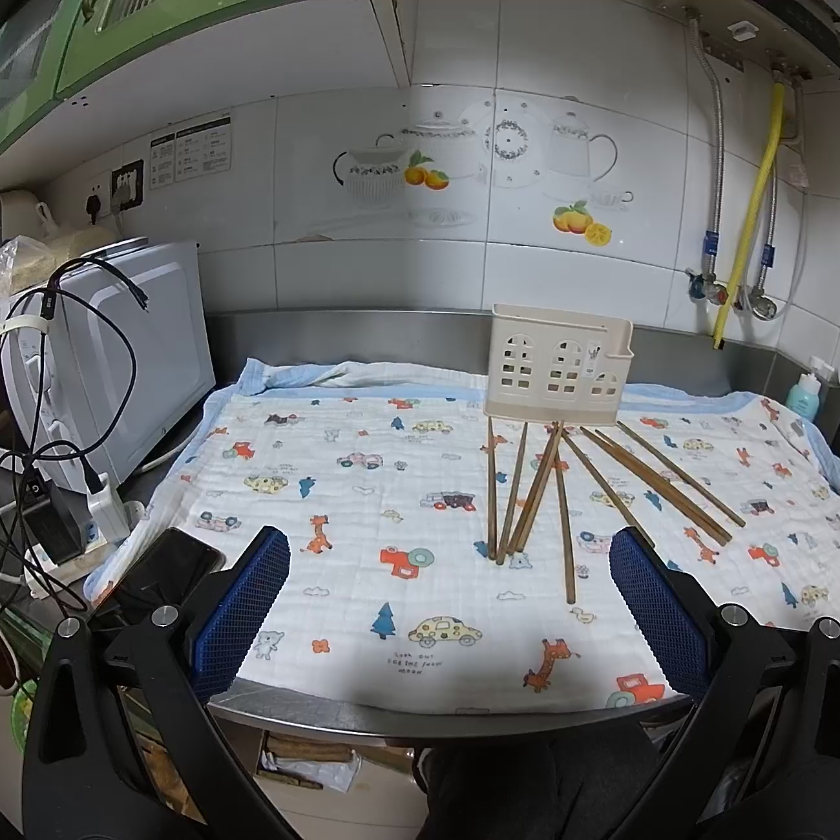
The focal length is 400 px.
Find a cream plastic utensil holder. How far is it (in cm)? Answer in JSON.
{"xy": [554, 362], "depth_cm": 49.7}
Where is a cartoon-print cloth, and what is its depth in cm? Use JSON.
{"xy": [393, 610], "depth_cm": 27.7}
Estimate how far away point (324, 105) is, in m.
0.437
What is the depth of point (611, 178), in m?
0.506
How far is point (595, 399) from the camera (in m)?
0.522
